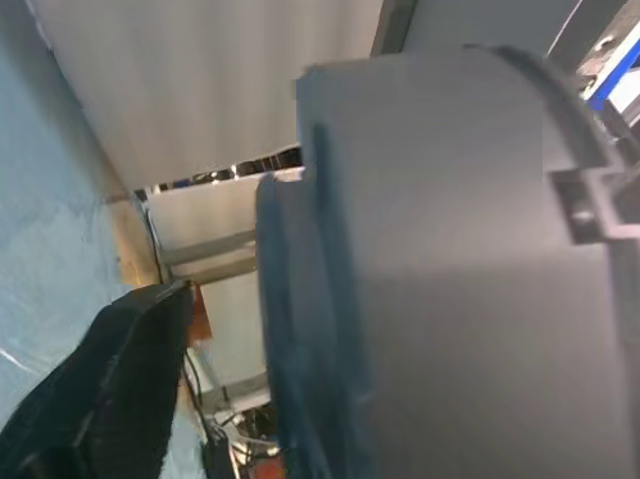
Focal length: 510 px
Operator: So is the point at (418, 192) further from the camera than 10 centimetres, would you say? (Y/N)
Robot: N
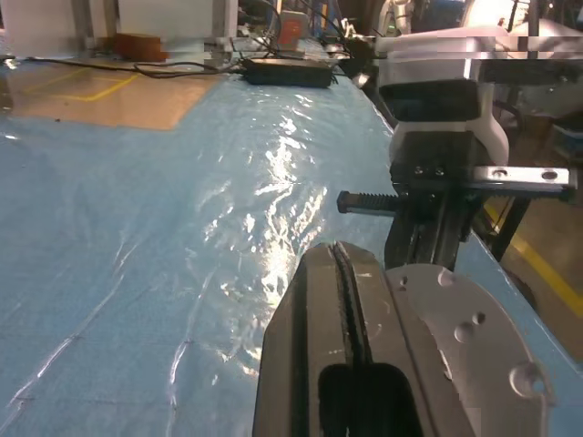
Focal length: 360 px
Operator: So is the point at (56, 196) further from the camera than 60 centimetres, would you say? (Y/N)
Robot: N
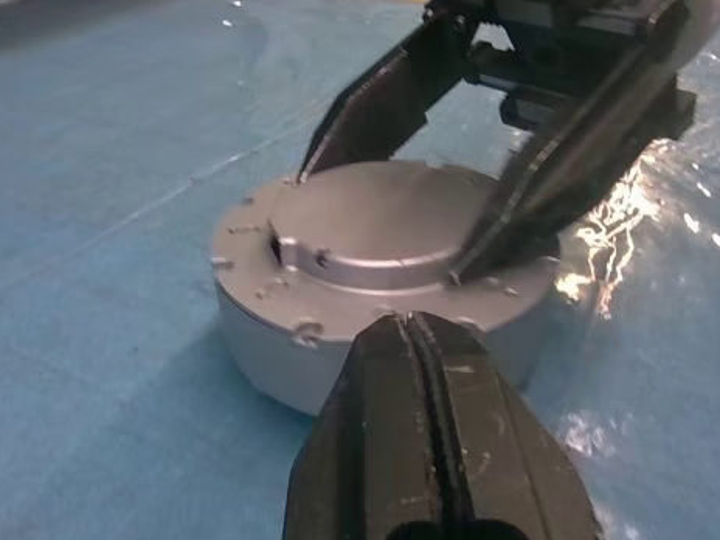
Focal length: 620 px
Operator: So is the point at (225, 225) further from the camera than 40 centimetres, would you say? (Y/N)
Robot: N
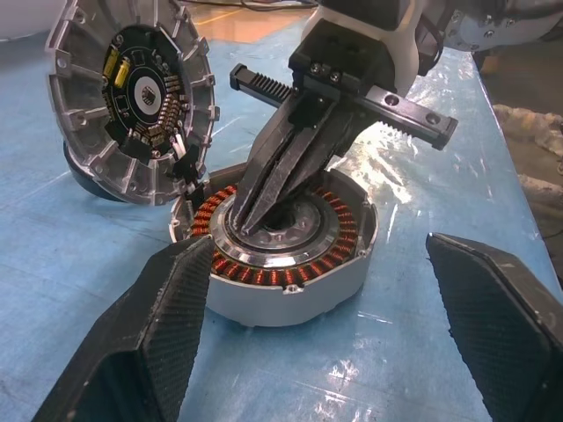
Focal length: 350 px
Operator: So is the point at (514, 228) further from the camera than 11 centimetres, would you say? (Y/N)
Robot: Y
